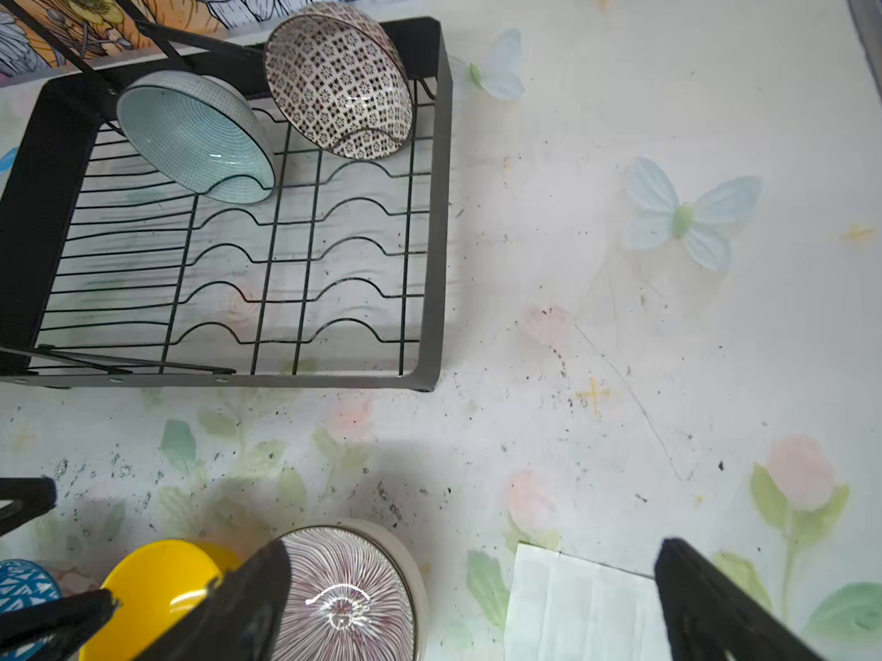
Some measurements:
<question>How big a vertical shift, in the gripper's own frame, aims the gripper at the pale teal ringed bowl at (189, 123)?</question>
<answer>0.104 m up.</answer>
<question>My fingers vs the pale teal ringed bowl: how far apart, left to right?</question>
<answer>0.242 m to the left.</answer>
<question>how far ahead along the gripper direction is the pale teal ringed bowl</question>
<answer>0.312 m.</answer>
